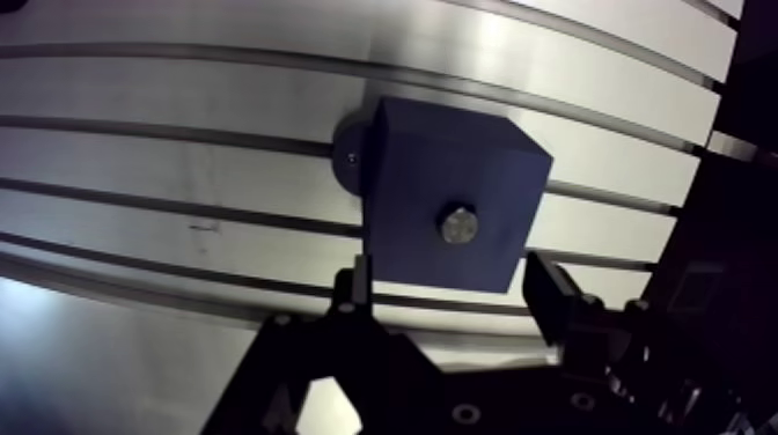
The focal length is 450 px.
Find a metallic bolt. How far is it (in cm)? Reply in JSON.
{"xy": [455, 223], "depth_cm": 19.4}
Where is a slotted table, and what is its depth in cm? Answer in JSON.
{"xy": [174, 174], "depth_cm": 25.7}
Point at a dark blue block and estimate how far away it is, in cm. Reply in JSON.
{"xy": [405, 174], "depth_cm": 18.8}
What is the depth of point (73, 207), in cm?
26.4
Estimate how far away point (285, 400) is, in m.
0.104
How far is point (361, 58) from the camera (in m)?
0.229
